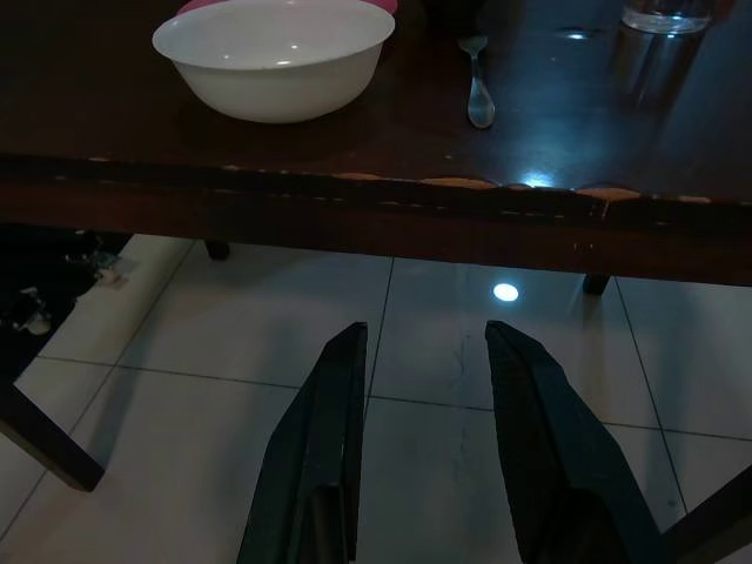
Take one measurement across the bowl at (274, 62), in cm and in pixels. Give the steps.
Real size ≈ 11.4 cm
Edges: (172, 62), (377, 62)
Apparent size = 377 − 172 = 205 px
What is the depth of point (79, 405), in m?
1.00
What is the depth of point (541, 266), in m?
0.26
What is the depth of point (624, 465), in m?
0.07
